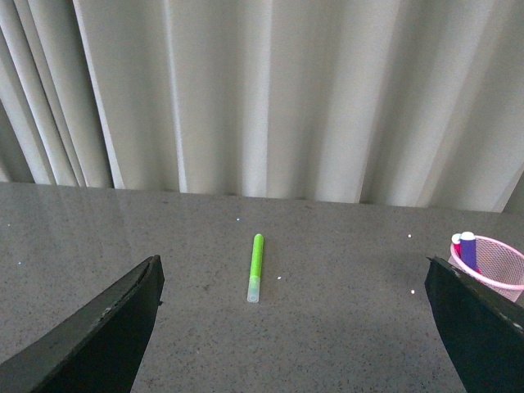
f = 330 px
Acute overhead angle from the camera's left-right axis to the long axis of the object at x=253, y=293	87 deg
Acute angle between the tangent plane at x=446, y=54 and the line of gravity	3 deg
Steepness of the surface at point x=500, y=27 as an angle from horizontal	86 deg
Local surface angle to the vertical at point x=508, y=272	17 deg
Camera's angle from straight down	60 deg
